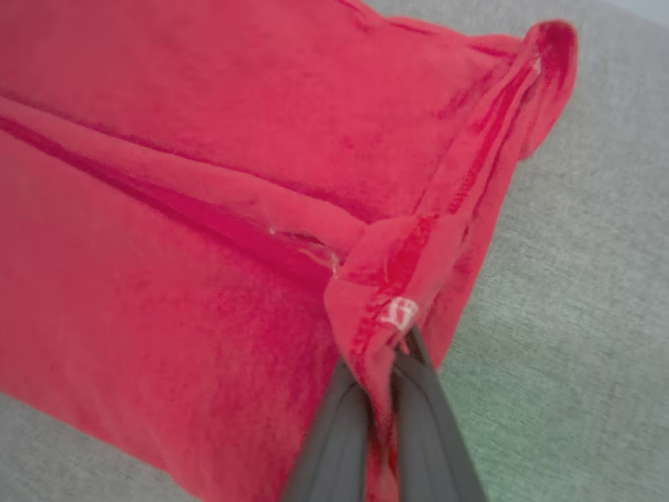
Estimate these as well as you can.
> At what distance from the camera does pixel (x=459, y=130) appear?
~5.4 in
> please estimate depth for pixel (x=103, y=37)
~6.6 in
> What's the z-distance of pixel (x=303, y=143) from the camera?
~5.7 in
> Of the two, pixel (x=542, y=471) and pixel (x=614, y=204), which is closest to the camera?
Pixel (x=542, y=471)
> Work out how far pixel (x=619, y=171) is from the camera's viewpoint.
~5.4 in
